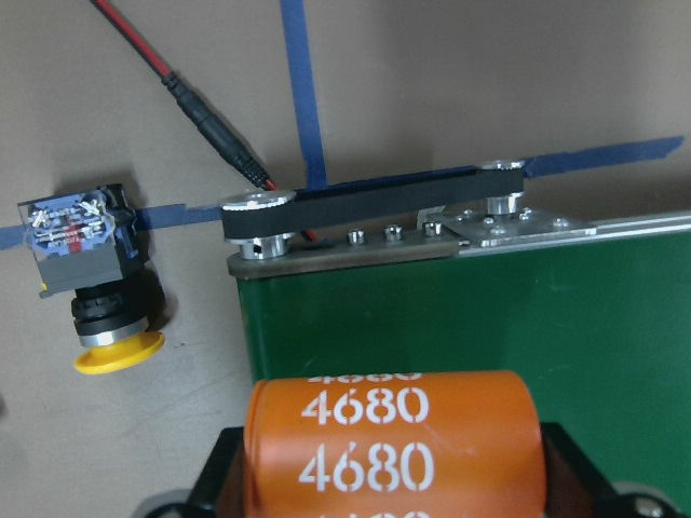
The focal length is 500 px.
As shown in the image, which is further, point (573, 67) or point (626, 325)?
point (573, 67)

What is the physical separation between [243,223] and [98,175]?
10.2 centimetres

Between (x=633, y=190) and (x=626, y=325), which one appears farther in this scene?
(x=633, y=190)

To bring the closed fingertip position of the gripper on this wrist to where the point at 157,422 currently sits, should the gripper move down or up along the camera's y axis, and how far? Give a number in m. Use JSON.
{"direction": "down", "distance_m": 0.027}

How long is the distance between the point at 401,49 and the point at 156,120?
0.115 meters

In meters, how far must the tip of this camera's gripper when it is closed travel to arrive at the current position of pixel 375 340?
0.038

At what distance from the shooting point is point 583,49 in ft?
0.783

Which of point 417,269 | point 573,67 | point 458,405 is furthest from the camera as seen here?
point 573,67

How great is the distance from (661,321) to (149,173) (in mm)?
228

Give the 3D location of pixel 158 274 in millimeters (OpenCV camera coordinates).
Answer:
(-92, 7, 243)

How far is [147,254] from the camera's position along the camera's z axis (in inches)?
9.43

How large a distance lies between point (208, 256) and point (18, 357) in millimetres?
106

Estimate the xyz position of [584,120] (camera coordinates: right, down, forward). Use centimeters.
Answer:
(11.7, -7.0, 24.7)

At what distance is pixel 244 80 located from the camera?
22.4 cm

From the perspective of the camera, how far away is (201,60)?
0.722 feet

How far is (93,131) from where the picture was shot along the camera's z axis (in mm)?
222

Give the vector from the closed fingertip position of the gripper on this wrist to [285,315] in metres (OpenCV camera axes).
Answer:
(-0.035, -0.038, 0.018)

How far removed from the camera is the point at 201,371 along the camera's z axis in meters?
0.258

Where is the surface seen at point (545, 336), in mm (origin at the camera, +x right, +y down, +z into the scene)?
(77, 29, 195)

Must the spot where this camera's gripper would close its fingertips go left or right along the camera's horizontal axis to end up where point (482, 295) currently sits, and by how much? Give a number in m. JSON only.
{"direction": "right", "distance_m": 0.037}

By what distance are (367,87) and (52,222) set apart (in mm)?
147

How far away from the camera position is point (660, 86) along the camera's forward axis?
0.813 ft

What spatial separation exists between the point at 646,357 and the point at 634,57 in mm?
145

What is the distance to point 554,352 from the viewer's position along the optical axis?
0.648ft

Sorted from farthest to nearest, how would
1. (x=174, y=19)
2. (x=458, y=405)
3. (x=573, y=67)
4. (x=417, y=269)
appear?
1. (x=573, y=67)
2. (x=174, y=19)
3. (x=417, y=269)
4. (x=458, y=405)

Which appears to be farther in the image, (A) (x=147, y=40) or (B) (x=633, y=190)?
(B) (x=633, y=190)

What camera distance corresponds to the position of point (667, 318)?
0.201 metres
